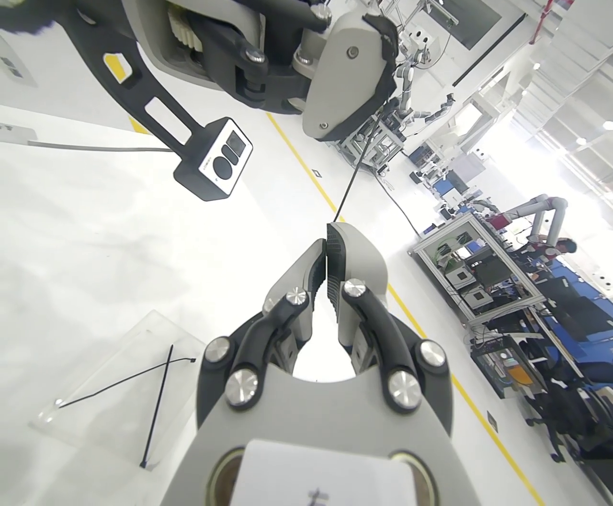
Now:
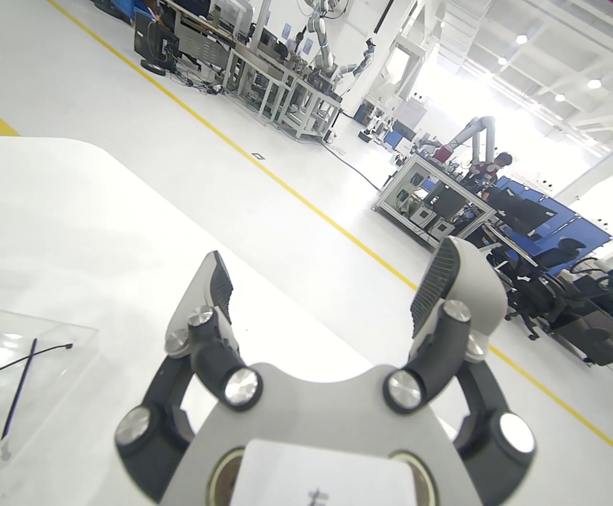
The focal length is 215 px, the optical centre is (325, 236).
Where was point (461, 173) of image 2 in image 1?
[513, 245]
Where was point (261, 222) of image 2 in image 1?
[304, 237]
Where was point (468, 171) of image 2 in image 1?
[522, 246]
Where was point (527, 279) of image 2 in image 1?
[564, 385]
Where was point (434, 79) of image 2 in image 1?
[505, 144]
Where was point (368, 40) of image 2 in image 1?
[450, 94]
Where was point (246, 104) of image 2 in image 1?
hidden
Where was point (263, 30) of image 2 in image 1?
hidden
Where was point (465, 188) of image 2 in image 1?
[514, 262]
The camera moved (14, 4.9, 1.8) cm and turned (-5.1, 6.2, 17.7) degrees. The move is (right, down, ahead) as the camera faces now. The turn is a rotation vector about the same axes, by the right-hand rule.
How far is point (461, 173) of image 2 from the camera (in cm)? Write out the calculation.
Same point in image 1: (513, 245)
Lens distortion: small
Corrected for the turn = (513, 245) rotated by (5.1, -6.2, -17.7) degrees = (469, 176)
Disparity in x = 469 - 461 = 8 px, too small to triangulate
Depth by eye ≈ 318.2 cm
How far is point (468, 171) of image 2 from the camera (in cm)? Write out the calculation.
Same point in image 1: (522, 246)
Lens distortion: small
Corrected for the turn = (522, 246) rotated by (5.1, -6.2, -17.7) degrees = (477, 175)
Disparity in x = 477 - 468 = 9 px, too small to triangulate
Depth by eye ≈ 313.5 cm
